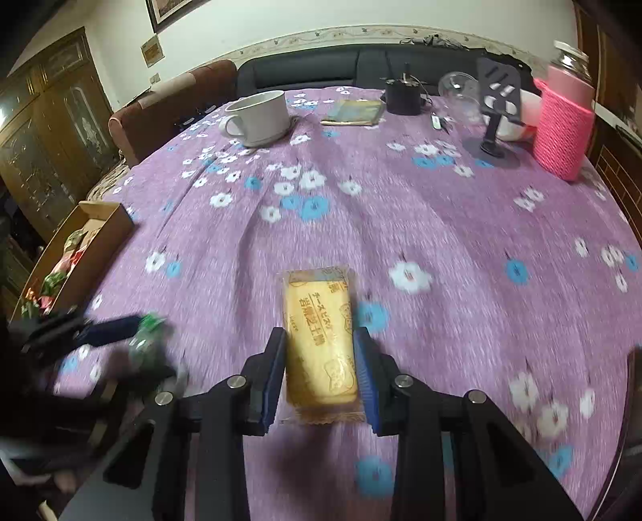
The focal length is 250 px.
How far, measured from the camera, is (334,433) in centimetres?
10.1

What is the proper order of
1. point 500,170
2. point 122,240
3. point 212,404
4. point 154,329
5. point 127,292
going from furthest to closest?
point 122,240 → point 500,170 → point 127,292 → point 154,329 → point 212,404

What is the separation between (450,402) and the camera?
0.07 metres

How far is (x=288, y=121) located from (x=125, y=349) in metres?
0.33

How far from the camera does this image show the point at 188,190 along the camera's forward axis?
0.26 meters

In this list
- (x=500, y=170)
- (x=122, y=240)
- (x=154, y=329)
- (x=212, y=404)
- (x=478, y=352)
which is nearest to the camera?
(x=212, y=404)

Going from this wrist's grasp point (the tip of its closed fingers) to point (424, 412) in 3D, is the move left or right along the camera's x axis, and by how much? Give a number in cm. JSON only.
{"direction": "right", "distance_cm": 3.1}

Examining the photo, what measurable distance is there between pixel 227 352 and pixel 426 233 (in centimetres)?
15.5

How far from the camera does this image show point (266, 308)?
15.0 cm

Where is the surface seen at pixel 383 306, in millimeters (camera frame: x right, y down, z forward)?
(37, 21, 139)

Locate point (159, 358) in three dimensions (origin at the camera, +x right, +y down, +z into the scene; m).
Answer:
(-0.112, 0.062, 0.137)

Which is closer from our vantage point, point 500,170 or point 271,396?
point 271,396

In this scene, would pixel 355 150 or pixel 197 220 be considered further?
pixel 355 150

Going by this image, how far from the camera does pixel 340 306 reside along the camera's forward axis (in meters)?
0.13

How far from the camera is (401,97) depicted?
0.29 metres

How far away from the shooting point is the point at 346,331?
4.74 inches

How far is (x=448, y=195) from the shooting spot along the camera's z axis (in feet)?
0.61

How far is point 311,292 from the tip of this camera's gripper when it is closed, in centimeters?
2.6

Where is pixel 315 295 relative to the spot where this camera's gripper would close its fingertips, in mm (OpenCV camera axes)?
(-3, -23, 6)

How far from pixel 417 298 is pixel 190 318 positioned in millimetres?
150

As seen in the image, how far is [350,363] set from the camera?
0.365 feet

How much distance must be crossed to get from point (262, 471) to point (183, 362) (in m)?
0.09

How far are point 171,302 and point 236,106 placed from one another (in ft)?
0.95

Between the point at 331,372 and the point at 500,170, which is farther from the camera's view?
the point at 500,170

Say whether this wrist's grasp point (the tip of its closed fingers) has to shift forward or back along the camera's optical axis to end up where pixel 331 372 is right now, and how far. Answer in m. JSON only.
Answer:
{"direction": "back", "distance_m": 0.019}

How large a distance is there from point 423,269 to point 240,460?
0.14 metres

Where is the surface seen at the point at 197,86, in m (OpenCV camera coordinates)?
(-0.768, -1.148, 1.078)
